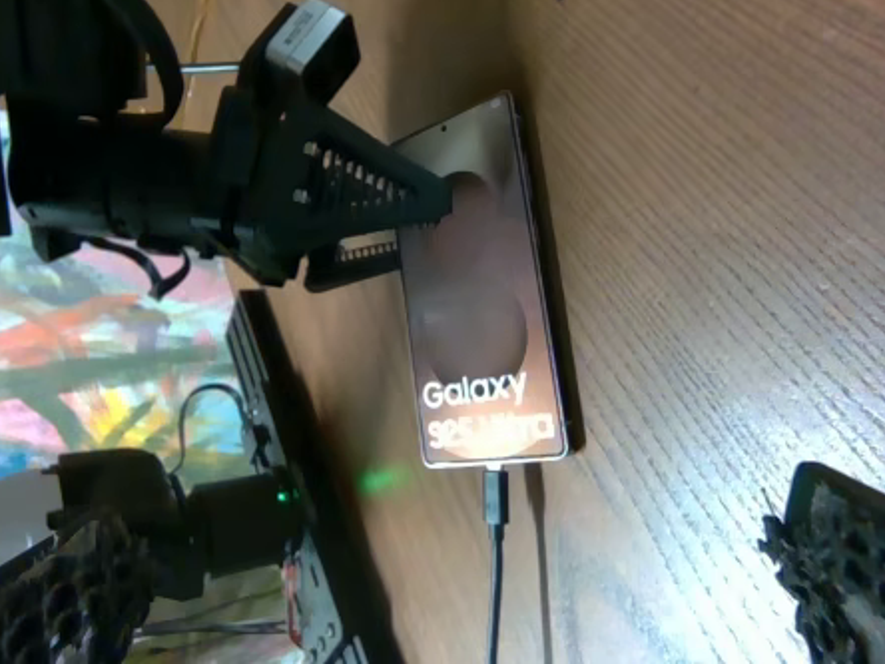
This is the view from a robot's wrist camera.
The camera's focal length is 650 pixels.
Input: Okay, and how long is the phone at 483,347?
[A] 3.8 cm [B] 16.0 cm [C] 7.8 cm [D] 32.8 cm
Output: [B] 16.0 cm
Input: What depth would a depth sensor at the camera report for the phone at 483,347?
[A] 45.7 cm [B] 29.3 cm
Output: [B] 29.3 cm
